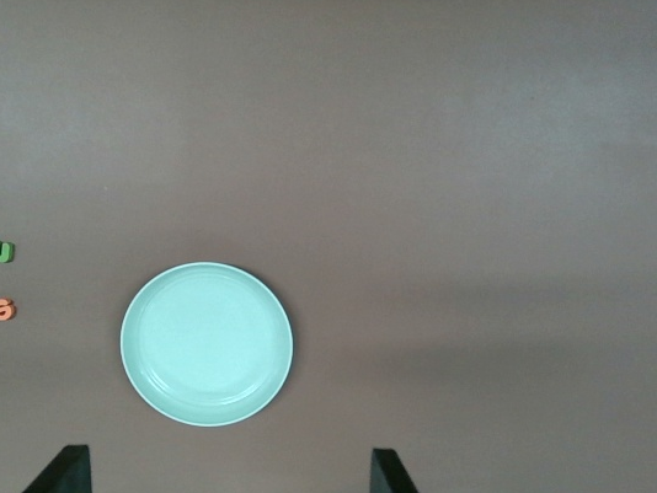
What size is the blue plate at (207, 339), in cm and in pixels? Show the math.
Real span ≈ 19.8 cm
Edge pixels: (121, 344), (292, 344)
Apparent span = 292 - 121 = 171 px
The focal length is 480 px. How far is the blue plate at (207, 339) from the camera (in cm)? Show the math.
Depth = focal length · real span / apparent span = 480 · 19.8 / 171 = 55.6 cm
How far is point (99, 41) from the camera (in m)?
0.507
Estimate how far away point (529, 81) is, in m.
0.506
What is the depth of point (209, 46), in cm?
50.6
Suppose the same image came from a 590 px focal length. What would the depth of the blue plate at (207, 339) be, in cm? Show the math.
Depth = focal length · real span / apparent span = 590 · 19.8 / 171 = 68.3 cm
